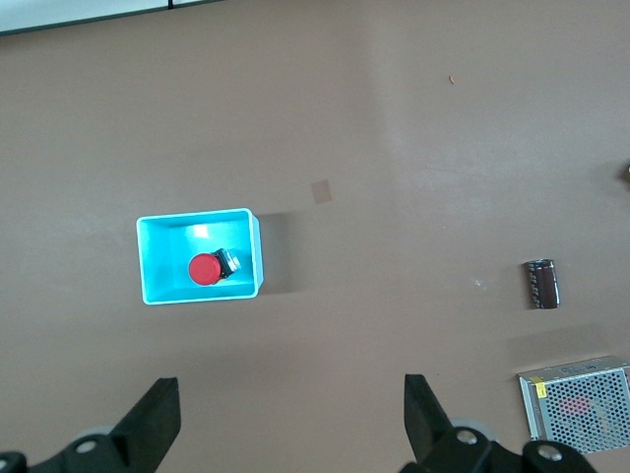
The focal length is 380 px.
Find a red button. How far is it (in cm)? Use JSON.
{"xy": [204, 268], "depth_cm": 45.0}
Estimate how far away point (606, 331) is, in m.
0.501
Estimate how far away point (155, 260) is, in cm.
49.2
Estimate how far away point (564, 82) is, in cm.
49.9
